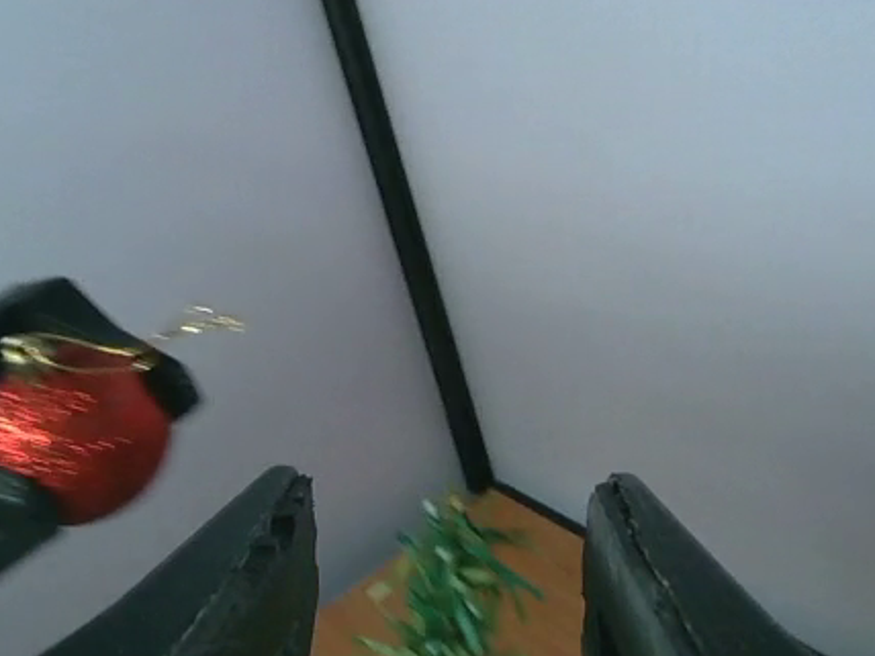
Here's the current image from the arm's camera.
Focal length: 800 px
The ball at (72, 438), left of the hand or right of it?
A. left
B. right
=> A.
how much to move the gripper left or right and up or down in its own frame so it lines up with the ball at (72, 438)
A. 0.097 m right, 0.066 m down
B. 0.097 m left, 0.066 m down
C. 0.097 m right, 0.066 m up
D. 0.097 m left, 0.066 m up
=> B.
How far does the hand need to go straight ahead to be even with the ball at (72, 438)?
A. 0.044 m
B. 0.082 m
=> B.
